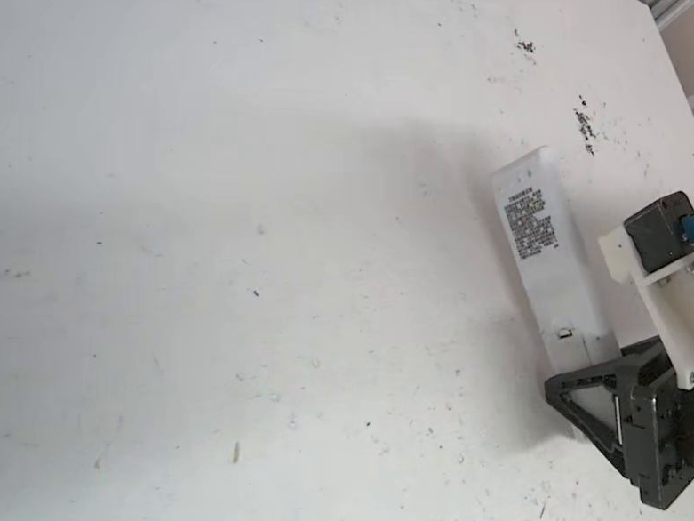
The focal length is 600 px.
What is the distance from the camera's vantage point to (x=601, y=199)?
51.8 cm

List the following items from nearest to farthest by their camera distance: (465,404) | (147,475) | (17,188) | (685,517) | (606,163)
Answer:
(147,475) → (17,188) → (465,404) → (685,517) → (606,163)

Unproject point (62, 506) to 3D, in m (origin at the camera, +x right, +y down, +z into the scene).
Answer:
(-0.098, 0.084, 0.243)

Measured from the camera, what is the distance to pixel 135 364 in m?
0.274

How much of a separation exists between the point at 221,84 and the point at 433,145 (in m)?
0.144

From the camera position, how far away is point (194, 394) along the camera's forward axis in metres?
0.279

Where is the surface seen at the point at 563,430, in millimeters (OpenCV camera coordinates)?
(146, 108, 379)

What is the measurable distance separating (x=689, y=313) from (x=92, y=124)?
1.016 ft

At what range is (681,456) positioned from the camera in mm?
283

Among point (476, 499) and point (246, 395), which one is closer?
point (246, 395)

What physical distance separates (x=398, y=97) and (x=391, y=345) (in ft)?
0.572

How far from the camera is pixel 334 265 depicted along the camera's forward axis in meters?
0.343

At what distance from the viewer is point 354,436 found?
306mm

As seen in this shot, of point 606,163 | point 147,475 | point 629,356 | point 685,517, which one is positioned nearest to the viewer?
point 147,475

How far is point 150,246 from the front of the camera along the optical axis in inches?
11.73

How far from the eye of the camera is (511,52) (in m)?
0.531

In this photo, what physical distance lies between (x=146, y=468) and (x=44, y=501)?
0.033 meters

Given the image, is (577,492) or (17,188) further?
(577,492)

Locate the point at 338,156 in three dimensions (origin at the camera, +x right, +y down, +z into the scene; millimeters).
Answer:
(-1, -58, 376)

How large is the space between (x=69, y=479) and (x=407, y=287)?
188mm

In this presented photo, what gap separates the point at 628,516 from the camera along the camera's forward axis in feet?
1.240

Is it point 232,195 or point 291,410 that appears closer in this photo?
point 291,410
